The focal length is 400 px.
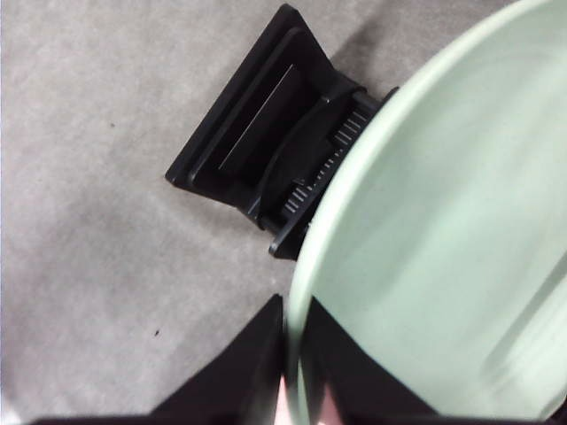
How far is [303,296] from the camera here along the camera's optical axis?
0.099 meters

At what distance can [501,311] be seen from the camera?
7.13 inches

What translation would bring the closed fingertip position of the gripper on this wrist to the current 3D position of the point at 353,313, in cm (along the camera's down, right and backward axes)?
(0.7, 2.1, -1.8)

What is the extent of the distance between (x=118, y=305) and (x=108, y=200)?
0.282 ft

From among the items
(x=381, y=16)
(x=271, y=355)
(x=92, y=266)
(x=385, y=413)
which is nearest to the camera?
(x=385, y=413)

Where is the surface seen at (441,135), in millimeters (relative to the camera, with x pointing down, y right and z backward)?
(-25, 49, -130)

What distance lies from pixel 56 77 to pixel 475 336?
0.395 meters

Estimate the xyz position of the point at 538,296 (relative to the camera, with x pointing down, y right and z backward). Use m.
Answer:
(0.040, 0.115, -0.187)

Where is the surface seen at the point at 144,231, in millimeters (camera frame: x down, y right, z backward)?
(16, -116, -318)

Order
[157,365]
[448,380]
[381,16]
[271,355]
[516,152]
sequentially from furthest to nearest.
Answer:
[157,365] > [381,16] > [448,380] > [516,152] > [271,355]

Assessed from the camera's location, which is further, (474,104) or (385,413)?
(474,104)

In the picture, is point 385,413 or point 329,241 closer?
point 385,413

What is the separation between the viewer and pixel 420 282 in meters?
0.155

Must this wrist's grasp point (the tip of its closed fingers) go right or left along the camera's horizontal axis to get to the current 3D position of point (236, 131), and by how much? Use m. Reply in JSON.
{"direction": "left", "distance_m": 0.030}

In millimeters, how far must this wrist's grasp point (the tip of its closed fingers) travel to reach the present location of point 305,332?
23

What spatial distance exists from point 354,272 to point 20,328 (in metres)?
0.346

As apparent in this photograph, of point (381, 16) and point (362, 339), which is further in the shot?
point (381, 16)

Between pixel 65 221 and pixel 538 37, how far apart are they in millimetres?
356

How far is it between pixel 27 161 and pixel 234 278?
236mm

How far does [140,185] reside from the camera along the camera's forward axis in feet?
1.063

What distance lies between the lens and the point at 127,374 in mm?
310

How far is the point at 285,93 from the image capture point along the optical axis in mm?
219

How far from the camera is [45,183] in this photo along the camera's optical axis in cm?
35.8

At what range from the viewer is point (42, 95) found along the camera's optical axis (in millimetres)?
371

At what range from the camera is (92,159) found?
0.343 metres

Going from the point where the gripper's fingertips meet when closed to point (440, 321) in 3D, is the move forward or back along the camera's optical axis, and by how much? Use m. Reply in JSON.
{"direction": "forward", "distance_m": 0.043}

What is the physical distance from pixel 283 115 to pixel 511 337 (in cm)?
16.1
